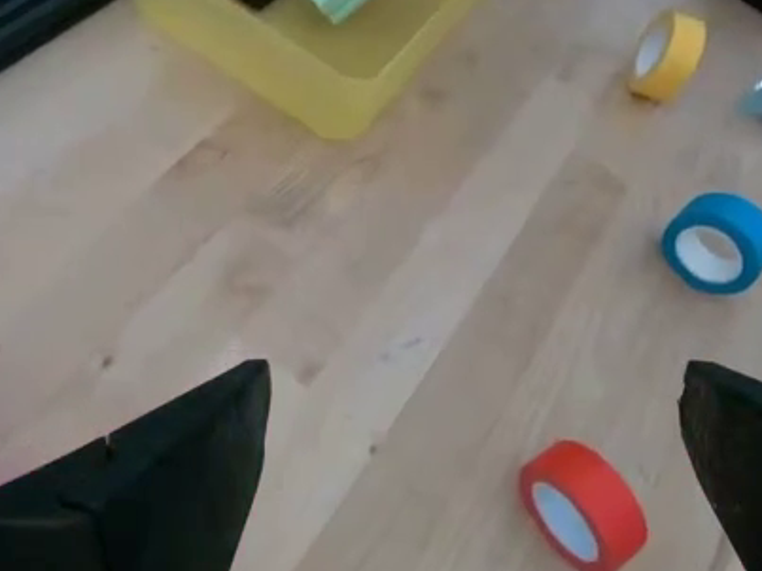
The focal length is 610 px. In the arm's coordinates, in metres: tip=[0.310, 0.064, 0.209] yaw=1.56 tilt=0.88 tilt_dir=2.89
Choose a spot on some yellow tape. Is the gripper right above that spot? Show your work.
Yellow tape: at (672, 55)
Spot straight below the gripper: (314, 518)
Offset right in the image: about 0.226 m
Offset up in the image: about 0.312 m
Image right, in the arm's axes = (cos(yaw), sin(yaw)) = (cos(1.56), sin(1.56)) = (0.011, 1.000)
Image up, in the arm's axes = (-sin(yaw), cos(yaw)) = (-1.000, 0.011)
Move = offset right * image right + offset up * image up = 0.226 * (0.011, 1.000) + 0.312 * (-1.000, 0.011) = (-0.310, 0.229) m
Target = tip + move = (0.310, 0.064) + (-0.310, 0.229) = (0.000, 0.293) m
Distance to move = sqrt((-0.310)^2 + 0.229^2) = 0.385 m
Lined up (within 0.02 m)? 0.385 >= 0.02, so no
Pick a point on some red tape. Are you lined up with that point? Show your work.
Red tape: at (583, 507)
Spot straight below the gripper: (314, 518)
Offset right in the image: about 0.110 m
Offset up in the image: about 0.002 m
Image right, in the arm's axes = (cos(yaw), sin(yaw)) = (cos(1.56), sin(1.56)) = (0.011, 1.000)
Image up, in the arm's axes = (-sin(yaw), cos(yaw)) = (-1.000, 0.011)
Move = offset right * image right + offset up * image up = 0.110 * (0.011, 1.000) + 0.002 * (-1.000, 0.011) = (-0.001, 0.110) m
Target = tip + move = (0.310, 0.064) + (-0.001, 0.110) = (0.309, 0.174) m
Distance to move = sqrt((-0.001)^2 + 0.110^2) = 0.110 m
Lined up (within 0.02 m)? 0.110 >= 0.02, so no
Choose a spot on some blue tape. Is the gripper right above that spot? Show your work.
Blue tape: at (721, 241)
Spot straight below the gripper: (314, 518)
Offset right in the image: about 0.236 m
Offset up in the image: about 0.166 m
Image right, in the arm's axes = (cos(yaw), sin(yaw)) = (cos(1.56), sin(1.56)) = (0.011, 1.000)
Image up, in the arm's axes = (-sin(yaw), cos(yaw)) = (-1.000, 0.011)
Move = offset right * image right + offset up * image up = 0.236 * (0.011, 1.000) + 0.166 * (-1.000, 0.011) = (-0.163, 0.238) m
Target = tip + move = (0.310, 0.064) + (-0.163, 0.238) = (0.147, 0.302) m
Distance to move = sqrt((-0.163)^2 + 0.238^2) = 0.288 m
Lined up (within 0.02 m)? 0.288 >= 0.02, so no
